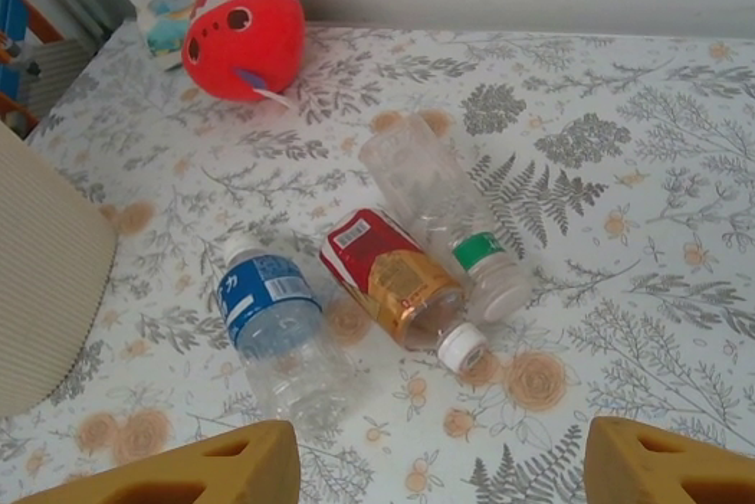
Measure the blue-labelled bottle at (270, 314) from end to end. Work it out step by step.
Actual span ≈ 16.3 cm
Opposite edges: (232, 237), (328, 430)
Span in pixels = √((328 - 232)² + (430 - 237)²) = 216 px
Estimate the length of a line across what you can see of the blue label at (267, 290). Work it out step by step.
Actual span ≈ 6.0 cm
Opposite edges: (220, 310), (303, 276)
Span in pixels = √((303 - 220)² + (310 - 276)²) = 90 px
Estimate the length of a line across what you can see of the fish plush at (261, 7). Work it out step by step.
Actual span ≈ 10.1 cm
Opposite edges: (194, 7), (301, 7)
Span in pixels = 301 - 194 = 107 px
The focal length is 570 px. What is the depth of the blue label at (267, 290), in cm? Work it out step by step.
Depth = focal length × actual span / span in pixels = 570 × 6.0 / 90 = 38.0 cm
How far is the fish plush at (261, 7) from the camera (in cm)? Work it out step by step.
Depth = focal length × actual span / span in pixels = 570 × 10.1 / 107 = 53.8 cm
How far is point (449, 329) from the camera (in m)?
0.36
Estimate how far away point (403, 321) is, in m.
0.36
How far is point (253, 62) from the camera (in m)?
0.53
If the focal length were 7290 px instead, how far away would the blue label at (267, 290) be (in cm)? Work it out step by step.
Depth = focal length × actual span / span in pixels = 7290 × 6.0 / 90 = 486.0 cm
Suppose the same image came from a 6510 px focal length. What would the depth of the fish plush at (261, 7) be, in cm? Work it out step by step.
Depth = focal length × actual span / span in pixels = 6510 × 10.1 / 107 = 614.5 cm
